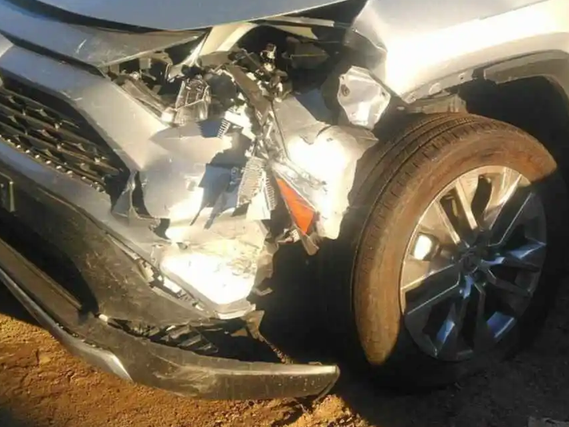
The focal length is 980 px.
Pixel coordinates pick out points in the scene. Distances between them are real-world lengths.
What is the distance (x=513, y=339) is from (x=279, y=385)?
0.87 meters

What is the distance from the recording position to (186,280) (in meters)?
2.49

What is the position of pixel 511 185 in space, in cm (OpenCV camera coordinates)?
(68, -8, 288)

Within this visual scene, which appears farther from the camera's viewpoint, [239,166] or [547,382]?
[547,382]

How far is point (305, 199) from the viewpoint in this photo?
99.3 inches

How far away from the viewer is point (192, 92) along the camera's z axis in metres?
2.51

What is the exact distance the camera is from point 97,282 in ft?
8.39

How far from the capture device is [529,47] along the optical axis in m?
2.77

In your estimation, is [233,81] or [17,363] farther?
[17,363]

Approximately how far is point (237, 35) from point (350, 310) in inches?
31.5

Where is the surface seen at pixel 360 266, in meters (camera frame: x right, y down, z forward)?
(0.20, 0.14, 2.61)

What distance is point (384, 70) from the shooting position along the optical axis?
8.28 feet

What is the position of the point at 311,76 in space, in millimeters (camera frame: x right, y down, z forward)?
(74, -375, 2671)

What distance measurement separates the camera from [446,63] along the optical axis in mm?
2626

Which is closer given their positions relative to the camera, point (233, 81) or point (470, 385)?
point (233, 81)

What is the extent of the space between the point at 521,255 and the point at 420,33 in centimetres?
84

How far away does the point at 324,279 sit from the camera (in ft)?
8.88

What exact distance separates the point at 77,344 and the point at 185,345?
0.28 m

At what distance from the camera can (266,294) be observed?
8.71ft

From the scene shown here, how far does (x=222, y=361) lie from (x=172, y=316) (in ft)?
0.60

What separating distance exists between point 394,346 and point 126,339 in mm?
741
